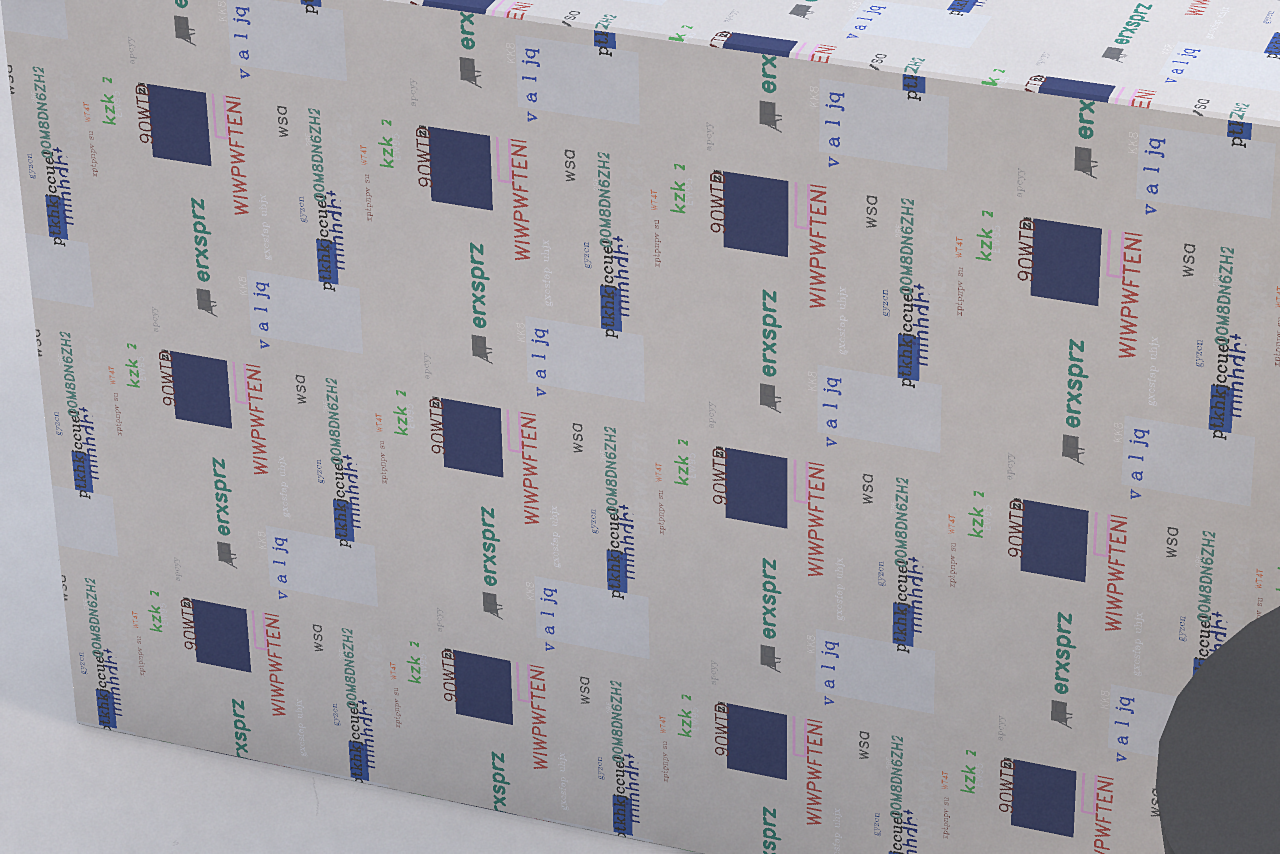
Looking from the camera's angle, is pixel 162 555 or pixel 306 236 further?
pixel 162 555

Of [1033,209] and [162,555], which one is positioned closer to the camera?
[1033,209]

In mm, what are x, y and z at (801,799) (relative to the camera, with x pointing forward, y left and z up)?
(811, -33, -75)

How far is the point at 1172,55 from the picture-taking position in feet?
2.380

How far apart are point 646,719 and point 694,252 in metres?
0.110

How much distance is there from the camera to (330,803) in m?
0.846

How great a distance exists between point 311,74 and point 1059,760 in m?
0.197

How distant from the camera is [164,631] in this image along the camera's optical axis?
85.0 centimetres

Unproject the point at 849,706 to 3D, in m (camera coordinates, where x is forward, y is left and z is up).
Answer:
(0.795, -0.042, -0.055)

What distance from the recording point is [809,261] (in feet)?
2.456

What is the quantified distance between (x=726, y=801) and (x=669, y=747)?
0.016m

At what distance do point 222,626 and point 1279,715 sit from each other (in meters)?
0.282

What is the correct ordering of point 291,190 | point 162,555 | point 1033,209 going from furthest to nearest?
point 162,555, point 291,190, point 1033,209

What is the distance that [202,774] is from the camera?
856mm

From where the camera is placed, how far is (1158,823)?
783 millimetres

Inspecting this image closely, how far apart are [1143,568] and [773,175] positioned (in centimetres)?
10.2

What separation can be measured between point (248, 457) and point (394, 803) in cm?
8.3

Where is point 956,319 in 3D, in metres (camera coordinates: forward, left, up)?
(0.743, -0.059, 0.020)

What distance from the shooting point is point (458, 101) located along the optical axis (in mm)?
759

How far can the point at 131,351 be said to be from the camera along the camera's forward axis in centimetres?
81.7

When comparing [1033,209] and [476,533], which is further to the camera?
[476,533]

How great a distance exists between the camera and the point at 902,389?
75.5 cm

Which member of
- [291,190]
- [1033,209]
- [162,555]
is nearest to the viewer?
[1033,209]
